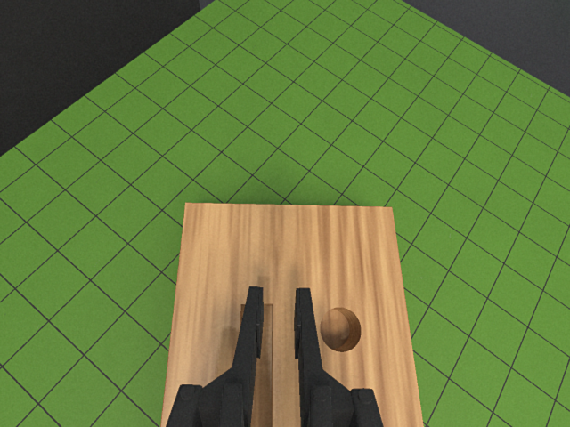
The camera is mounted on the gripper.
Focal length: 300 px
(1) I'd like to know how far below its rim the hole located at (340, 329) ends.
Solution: 2.5 cm
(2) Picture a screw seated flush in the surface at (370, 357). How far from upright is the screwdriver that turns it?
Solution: 0°
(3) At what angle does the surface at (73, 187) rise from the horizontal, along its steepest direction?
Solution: 0°
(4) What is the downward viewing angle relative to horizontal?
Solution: 69°
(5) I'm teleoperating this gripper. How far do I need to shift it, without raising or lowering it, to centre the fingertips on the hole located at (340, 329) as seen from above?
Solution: 4.2 cm
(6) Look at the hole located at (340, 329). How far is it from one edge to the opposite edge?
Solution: 2.6 cm
